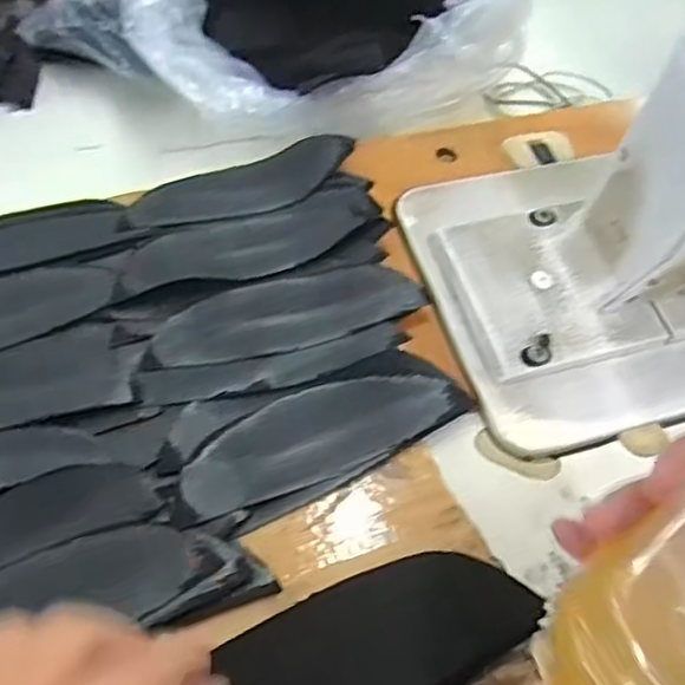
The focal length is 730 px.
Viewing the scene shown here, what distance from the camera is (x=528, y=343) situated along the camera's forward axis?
1.235ft

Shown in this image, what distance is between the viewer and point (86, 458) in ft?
1.081

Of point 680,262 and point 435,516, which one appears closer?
point 435,516

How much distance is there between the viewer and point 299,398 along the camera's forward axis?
1.183ft

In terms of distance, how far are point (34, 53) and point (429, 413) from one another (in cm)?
40.9

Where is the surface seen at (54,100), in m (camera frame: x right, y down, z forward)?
(-0.204, -0.172, 0.522)

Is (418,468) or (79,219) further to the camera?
(79,219)

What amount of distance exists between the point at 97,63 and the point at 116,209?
150 mm

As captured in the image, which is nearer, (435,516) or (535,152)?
(435,516)

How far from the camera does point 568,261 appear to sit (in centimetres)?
40.4

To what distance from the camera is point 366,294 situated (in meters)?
0.397

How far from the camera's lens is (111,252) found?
414 mm

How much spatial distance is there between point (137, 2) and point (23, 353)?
0.226 metres

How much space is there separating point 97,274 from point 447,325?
0.630ft

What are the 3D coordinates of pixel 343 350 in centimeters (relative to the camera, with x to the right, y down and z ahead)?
(0.0, 0.4, 37.7)

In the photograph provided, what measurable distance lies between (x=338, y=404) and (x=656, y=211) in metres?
0.177

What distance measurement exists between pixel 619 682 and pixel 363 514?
0.527 feet

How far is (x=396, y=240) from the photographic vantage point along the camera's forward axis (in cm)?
42.3

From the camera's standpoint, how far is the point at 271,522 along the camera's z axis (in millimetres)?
322

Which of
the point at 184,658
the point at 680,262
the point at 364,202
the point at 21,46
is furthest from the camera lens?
the point at 21,46

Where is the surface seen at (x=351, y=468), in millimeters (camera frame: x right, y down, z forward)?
(4, 58, 340)

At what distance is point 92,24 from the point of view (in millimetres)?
507

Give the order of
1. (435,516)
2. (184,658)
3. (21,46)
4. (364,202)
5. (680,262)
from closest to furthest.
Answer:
1. (184,658)
2. (435,516)
3. (680,262)
4. (364,202)
5. (21,46)
